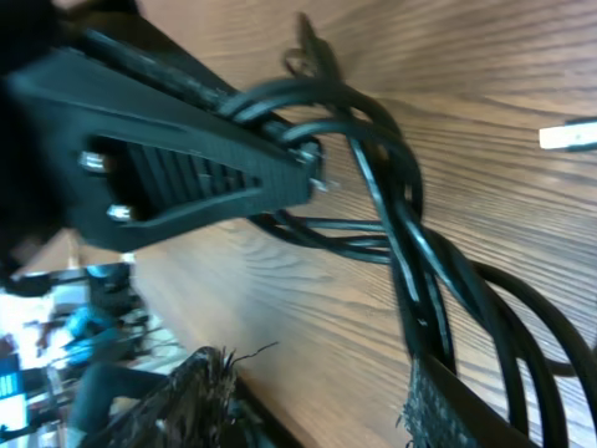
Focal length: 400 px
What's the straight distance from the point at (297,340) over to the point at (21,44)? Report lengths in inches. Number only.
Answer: 14.1
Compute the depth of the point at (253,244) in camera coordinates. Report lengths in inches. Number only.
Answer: 18.8
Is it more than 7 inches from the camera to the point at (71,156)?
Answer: No
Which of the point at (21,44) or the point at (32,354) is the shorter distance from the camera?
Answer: point at (21,44)
